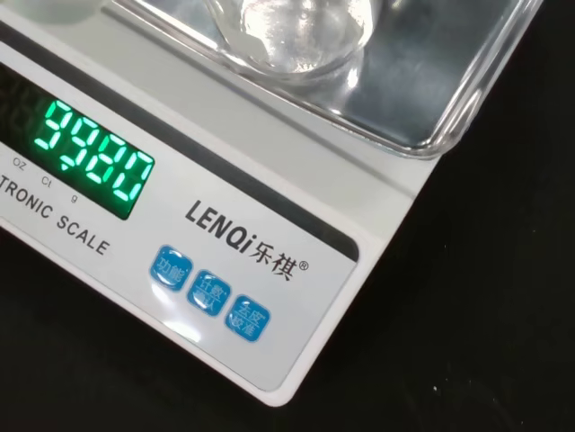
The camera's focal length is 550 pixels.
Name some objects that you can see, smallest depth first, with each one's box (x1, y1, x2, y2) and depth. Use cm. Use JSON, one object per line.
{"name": "clear glass container", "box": [115, 0, 543, 158], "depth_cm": 17.8}
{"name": "clear glass container", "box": [205, 0, 383, 81], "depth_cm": 18.0}
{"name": "white electronic scale", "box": [0, 0, 541, 406], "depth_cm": 18.7}

